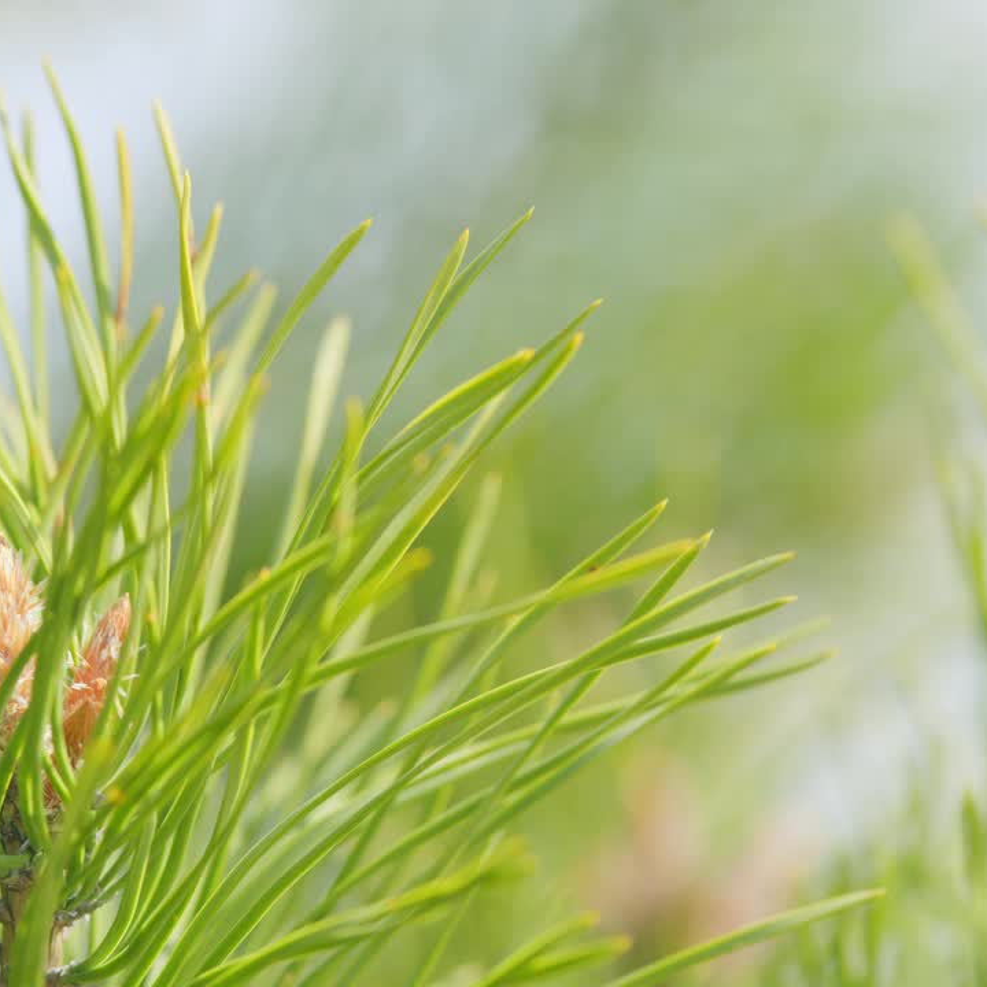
[INFO] the small pine cone at column 3, row 623 range from camera: 6in
